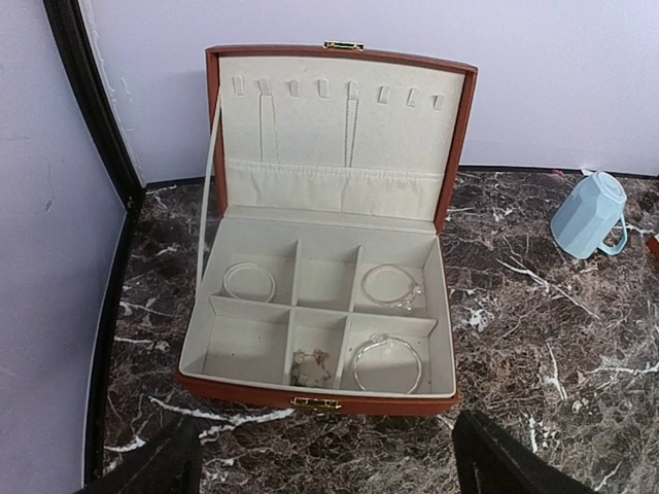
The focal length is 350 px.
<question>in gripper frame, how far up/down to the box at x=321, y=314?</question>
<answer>99 mm down</answer>
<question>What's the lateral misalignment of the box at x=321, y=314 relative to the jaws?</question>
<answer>3 mm to the left</answer>
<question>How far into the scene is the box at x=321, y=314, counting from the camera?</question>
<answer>~322 mm</answer>
